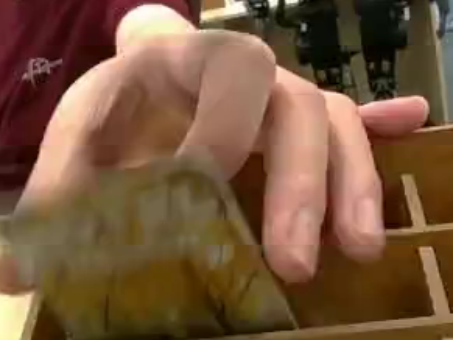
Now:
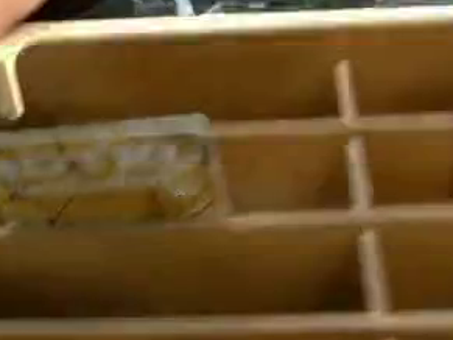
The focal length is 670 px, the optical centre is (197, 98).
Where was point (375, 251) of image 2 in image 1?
out of view
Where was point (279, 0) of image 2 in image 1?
hidden
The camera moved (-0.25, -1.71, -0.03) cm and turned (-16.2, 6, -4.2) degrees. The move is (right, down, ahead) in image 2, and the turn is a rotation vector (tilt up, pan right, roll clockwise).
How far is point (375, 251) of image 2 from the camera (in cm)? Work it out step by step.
Same point in image 1: out of view, so can't triangulate
Depth ≈ 14.1 cm
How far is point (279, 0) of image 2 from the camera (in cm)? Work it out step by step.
Same point in image 1: hidden, so can't triangulate
Depth ≈ 220.3 cm
